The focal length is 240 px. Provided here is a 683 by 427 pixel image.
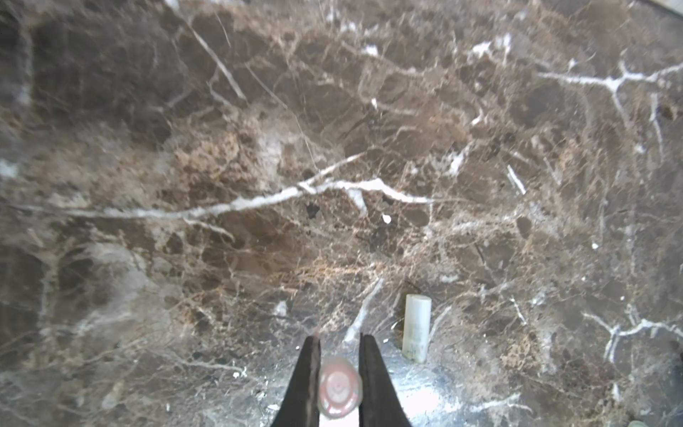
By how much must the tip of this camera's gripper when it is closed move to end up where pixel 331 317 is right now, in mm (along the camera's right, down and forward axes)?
(-4, 8, 49)

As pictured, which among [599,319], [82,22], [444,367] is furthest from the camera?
[599,319]

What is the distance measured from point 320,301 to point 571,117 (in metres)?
0.26

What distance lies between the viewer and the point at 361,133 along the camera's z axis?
15.5 cm

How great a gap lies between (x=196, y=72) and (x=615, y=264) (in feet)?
1.19

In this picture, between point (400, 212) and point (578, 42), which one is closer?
point (400, 212)

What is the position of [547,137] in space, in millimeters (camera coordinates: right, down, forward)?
(178, -60, 203)

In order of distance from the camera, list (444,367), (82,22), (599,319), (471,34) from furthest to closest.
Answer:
(599,319) > (471,34) > (444,367) > (82,22)

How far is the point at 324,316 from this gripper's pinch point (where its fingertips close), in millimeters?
49

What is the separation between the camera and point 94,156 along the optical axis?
0.380 ft

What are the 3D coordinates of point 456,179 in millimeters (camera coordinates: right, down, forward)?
(86, -23, 175)

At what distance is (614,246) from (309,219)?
285mm

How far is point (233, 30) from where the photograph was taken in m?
0.14

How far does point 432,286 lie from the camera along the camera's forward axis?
164mm

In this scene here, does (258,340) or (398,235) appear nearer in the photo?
(258,340)

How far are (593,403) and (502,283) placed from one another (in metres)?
0.14

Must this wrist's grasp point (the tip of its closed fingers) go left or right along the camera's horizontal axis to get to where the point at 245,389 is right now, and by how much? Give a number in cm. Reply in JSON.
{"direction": "left", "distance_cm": 5.0}

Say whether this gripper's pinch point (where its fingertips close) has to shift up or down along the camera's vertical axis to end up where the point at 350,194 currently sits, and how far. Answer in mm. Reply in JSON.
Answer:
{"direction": "up", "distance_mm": 61}

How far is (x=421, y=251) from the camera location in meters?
0.16

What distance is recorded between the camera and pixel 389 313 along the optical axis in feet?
0.51

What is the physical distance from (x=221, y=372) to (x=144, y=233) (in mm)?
78

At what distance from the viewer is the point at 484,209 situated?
0.592 ft

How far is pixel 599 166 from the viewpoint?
0.724 feet

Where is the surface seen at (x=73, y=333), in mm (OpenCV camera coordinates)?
(-122, 52, 110)

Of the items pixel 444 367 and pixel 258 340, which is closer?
pixel 258 340

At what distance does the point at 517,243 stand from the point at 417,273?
0.09m

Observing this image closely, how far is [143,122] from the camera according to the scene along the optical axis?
0.401 ft
